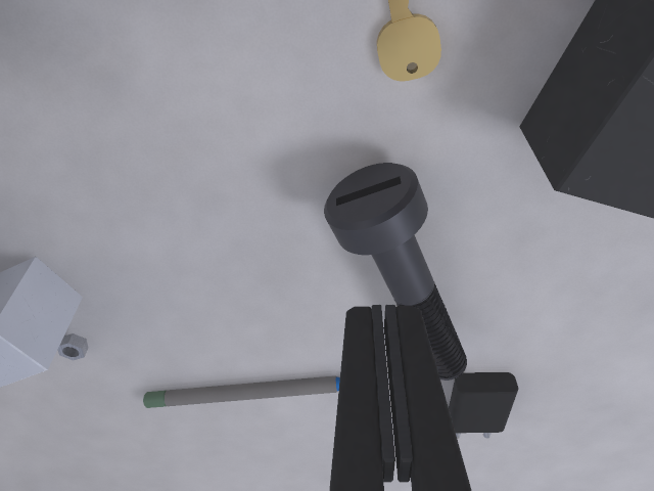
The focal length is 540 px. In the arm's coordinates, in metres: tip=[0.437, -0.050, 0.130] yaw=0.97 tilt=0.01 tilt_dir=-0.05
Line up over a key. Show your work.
Key: pixel (408, 43)
Spot straight below the gripper: (363, 122)
Gap right in the image: about 0.014 m
Gap up in the image: about 0.030 m
Image right, in the arm's axes = (cos(yaw), sin(yaw)) = (cos(0.97), sin(0.97)) = (0.565, 0.825)
Image up, in the arm's axes = (-sin(yaw), cos(yaw)) = (-0.825, 0.565)
Move = gap right * image right + gap up * image up = 0.014 * (0.565, 0.825) + 0.030 * (-0.825, 0.565) = (-0.017, 0.028) m
Goal = tip + move = (0.437, -0.050) + (-0.017, 0.028) = (0.420, -0.022) m
Length of the move = sqrt((-0.017)^2 + 0.028^2) = 0.033 m
Lined up already (within 0.02 m)? 0.033 >= 0.02, so no
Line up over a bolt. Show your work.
Bolt: pixel (382, 224)
Spot straight below the gripper: (363, 122)
Gap right in the image: about 0.005 m
Gap up in the image: about -0.020 m
Image right, in the arm's axes = (cos(yaw), sin(yaw)) = (cos(0.97), sin(0.97)) = (0.565, 0.825)
Image up, in the arm's axes = (-sin(yaw), cos(yaw)) = (-0.825, 0.565)
Move = gap right * image right + gap up * image up = 0.005 * (0.565, 0.825) + (-0.020) * (-0.825, 0.565) = (0.019, -0.007) m
Goal = tip + move = (0.437, -0.050) + (0.019, -0.007) = (0.456, -0.057) m
Length of the move = sqrt(0.019^2 + (-0.007)^2) = 0.02025 m
Lined up already (within 0.02 m)? 0.02025 >= 0.02, so no
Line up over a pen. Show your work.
Pen: pixel (241, 392)
Spot straight below the gripper: (363, 122)
Gap right in the image: about -0.068 m
Gap up in the image: about -0.165 m
Image right, in the arm's axes = (cos(yaw), sin(yaw)) = (cos(0.97), sin(0.97)) = (0.565, 0.825)
Image up, in the arm's axes = (-sin(yaw), cos(yaw)) = (-0.825, 0.565)
Move = gap right * image right + gap up * image up = -0.068 * (0.565, 0.825) + (-0.165) * (-0.825, 0.565) = (0.098, -0.149) m
Goal = tip + move = (0.437, -0.050) + (0.098, -0.149) = (0.535, -0.199) m
Length of the move = sqrt(0.098^2 + (-0.149)^2) = 0.178 m
Lined up already (within 0.02 m)? 0.178 >= 0.02, so no
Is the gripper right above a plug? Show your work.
Plug: pixel (482, 402)
Spot straight below the gripper: (363, 122)
Gap right in the image: about 0.069 m
Gap up in the image: about -0.168 m
Image right, in the arm's axes = (cos(yaw), sin(yaw)) = (cos(0.97), sin(0.97)) = (0.565, 0.825)
Image up, in the arm's axes = (-sin(yaw), cos(yaw)) = (-0.825, 0.565)
Move = gap right * image right + gap up * image up = 0.069 * (0.565, 0.825) + (-0.168) * (-0.825, 0.565) = (0.178, -0.038) m
Goal = tip + move = (0.437, -0.050) + (0.178, -0.038) = (0.615, -0.088) m
Length of the move = sqrt(0.178^2 + (-0.038)^2) = 0.182 m
Lined up (within 0.02 m)? 0.182 >= 0.02, so no
